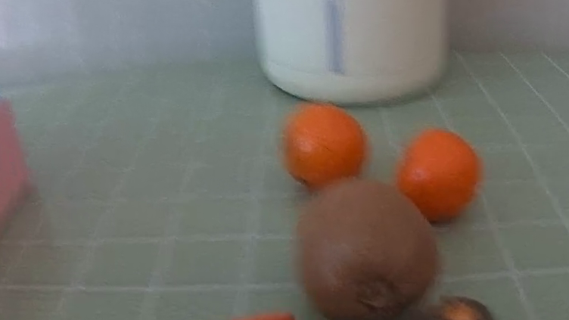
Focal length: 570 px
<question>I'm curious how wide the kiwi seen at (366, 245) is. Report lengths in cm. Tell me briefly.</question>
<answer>It's about 4.8 centimeters across.</answer>
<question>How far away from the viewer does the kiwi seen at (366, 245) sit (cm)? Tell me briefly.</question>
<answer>Maybe 17.9 centimeters.</answer>
